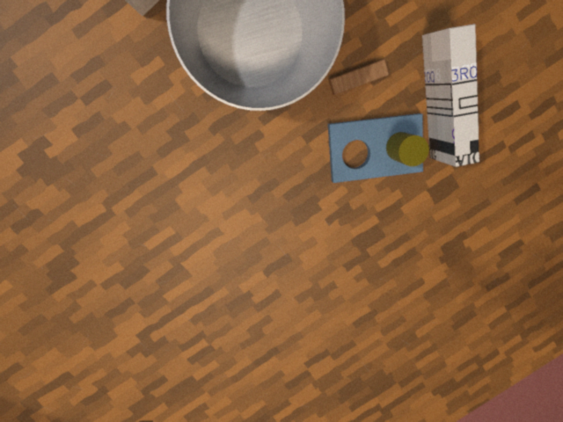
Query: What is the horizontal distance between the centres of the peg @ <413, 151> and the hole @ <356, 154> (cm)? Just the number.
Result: 4.4
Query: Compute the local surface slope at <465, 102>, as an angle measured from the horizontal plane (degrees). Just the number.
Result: 0
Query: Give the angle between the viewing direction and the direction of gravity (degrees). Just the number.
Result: 18
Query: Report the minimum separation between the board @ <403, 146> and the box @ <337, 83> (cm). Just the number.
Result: 2.6
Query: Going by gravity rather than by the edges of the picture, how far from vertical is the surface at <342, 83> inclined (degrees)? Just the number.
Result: 90
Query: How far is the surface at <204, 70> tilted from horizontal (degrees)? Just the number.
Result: 71
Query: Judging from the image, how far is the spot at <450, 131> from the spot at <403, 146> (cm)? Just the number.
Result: 4.4
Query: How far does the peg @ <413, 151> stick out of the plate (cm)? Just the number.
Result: 3.2
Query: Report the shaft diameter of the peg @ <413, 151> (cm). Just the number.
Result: 2.9
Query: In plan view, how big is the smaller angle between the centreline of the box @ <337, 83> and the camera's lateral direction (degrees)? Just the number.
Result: 19
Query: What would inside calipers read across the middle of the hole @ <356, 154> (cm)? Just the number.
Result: 2.9
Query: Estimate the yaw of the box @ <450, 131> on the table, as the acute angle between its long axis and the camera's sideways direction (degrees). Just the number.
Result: 81
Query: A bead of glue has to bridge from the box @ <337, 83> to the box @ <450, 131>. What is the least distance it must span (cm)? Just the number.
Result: 3.9
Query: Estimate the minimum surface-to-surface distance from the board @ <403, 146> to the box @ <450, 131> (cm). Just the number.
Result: 0.8
